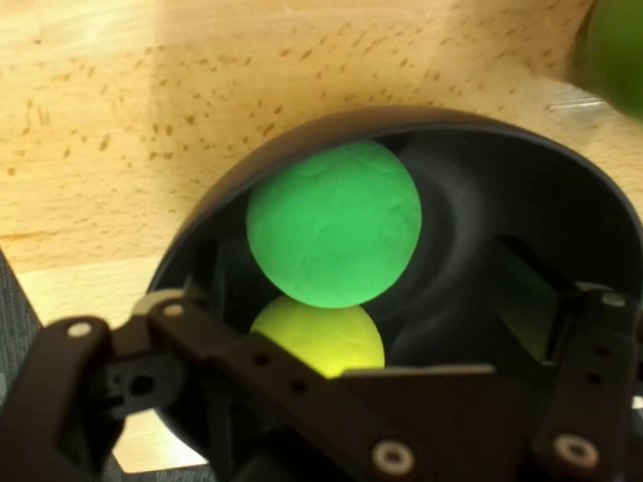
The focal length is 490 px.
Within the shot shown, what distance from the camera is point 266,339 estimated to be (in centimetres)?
9.5

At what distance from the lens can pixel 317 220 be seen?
0.457 feet

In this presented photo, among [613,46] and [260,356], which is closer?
[260,356]

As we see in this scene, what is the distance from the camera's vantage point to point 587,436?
0.073 meters

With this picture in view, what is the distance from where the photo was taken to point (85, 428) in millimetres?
78

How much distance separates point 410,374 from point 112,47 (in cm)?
13.9

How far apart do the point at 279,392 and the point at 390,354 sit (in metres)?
0.166

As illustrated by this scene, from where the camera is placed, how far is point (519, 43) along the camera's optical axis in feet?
0.572

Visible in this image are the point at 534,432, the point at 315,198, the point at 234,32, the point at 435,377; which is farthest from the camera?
the point at 234,32

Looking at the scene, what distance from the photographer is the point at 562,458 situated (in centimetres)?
7.1

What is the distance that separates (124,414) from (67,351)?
0.081 feet

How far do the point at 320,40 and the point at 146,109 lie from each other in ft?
0.213

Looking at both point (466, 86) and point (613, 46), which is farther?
point (466, 86)

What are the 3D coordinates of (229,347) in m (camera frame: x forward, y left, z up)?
(0.092, 0.017, -0.020)

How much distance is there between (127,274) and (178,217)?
39mm

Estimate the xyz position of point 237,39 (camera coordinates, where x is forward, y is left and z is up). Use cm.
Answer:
(16.1, 2.8, 6.7)

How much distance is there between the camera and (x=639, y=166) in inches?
8.28

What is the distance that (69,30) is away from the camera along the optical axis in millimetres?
154

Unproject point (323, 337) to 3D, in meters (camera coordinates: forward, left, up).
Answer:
(0.180, 0.000, -0.035)

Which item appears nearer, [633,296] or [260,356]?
[260,356]

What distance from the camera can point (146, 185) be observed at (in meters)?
0.187

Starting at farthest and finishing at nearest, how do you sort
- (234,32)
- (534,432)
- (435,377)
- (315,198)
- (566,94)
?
(566,94) > (234,32) > (315,198) > (435,377) > (534,432)

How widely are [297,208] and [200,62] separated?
0.066 m
